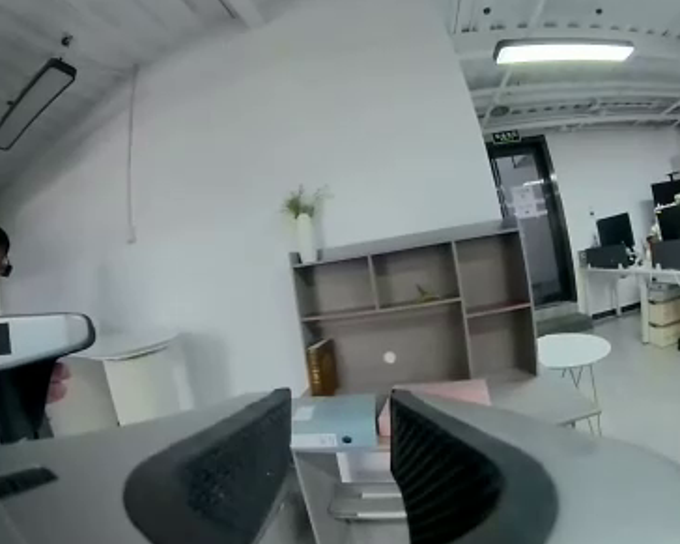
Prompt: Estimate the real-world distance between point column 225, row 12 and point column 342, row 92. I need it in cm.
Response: around 110.0 cm

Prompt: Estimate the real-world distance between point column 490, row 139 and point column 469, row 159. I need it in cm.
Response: around 260.2 cm

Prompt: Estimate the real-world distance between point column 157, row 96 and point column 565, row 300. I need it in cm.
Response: around 491.0 cm

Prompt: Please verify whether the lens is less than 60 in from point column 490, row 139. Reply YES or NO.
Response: NO

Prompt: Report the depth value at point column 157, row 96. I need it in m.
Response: around 1.428 m

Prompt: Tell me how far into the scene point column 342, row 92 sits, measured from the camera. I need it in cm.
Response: around 115.9 cm

